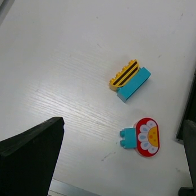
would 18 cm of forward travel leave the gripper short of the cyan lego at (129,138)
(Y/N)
N
